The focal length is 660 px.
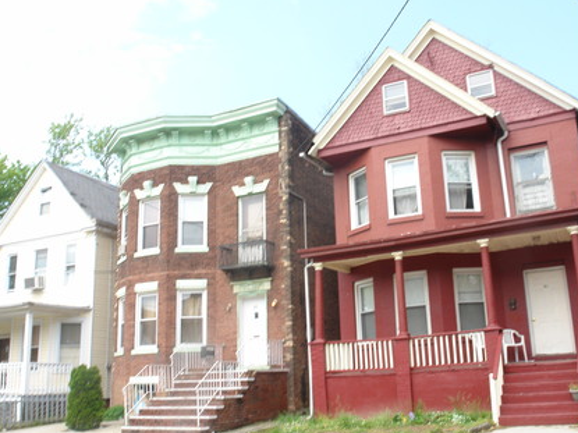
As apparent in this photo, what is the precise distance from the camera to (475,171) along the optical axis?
16516mm

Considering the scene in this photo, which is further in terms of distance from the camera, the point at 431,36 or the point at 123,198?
the point at 123,198

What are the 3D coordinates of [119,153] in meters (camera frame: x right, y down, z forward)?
(-5.96, -2.21, 23.57)

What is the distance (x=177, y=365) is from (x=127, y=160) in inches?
306

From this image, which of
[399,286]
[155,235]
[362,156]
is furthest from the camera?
[155,235]

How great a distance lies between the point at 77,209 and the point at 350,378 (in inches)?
602

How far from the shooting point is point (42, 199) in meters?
27.5

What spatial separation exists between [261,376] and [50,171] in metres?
15.0

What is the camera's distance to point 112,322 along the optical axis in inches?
986

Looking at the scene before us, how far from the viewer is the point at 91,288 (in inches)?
988

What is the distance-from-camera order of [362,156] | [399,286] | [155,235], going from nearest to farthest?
1. [399,286]
2. [362,156]
3. [155,235]

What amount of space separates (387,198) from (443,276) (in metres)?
2.48

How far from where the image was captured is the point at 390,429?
1238cm

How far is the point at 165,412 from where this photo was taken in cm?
1603

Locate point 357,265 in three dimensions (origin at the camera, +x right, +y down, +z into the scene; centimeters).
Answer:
(183, 130, 1745)

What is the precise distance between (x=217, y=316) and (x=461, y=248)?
817 centimetres

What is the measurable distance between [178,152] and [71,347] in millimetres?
9114

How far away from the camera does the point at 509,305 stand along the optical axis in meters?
15.6

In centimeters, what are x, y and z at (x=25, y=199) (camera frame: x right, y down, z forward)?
(-1092, -70, 2809)

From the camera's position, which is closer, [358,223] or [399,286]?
[399,286]

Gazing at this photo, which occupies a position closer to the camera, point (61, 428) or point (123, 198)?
point (61, 428)

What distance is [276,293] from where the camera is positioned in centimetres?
1926

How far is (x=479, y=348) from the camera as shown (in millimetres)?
13719
